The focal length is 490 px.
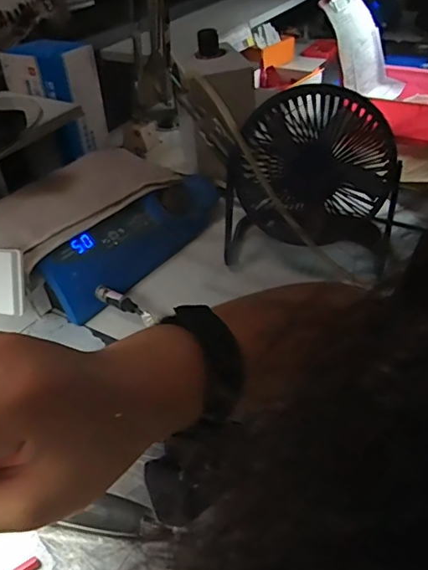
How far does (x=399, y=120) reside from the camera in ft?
2.738

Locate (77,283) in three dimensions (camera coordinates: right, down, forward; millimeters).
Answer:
(-141, -2, 507)

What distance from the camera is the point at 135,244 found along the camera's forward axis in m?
0.563

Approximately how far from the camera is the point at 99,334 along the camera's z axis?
0.507 m

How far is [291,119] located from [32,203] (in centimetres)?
30.4

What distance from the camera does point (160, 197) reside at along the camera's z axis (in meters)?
0.597

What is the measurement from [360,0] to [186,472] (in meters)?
0.860

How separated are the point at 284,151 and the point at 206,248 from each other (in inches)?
5.83

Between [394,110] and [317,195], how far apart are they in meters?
0.325

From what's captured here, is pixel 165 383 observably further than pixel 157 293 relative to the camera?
No

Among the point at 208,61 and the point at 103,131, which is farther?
the point at 103,131

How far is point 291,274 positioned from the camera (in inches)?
22.43

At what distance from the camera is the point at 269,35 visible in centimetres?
118.1

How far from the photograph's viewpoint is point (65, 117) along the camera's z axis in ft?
2.083

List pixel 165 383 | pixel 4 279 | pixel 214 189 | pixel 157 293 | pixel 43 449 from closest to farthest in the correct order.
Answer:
pixel 43 449 → pixel 165 383 → pixel 4 279 → pixel 157 293 → pixel 214 189

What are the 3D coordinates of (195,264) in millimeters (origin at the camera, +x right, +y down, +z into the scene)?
(-22, -25, 576)

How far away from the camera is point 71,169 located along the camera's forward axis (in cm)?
58.9

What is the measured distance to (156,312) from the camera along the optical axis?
53.0 cm

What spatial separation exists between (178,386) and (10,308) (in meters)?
0.257

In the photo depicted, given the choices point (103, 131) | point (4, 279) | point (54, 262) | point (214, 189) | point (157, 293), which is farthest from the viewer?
point (103, 131)

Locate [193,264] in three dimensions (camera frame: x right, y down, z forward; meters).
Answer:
(-0.025, -0.025, 0.576)

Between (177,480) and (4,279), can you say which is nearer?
(177,480)

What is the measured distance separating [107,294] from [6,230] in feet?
0.414
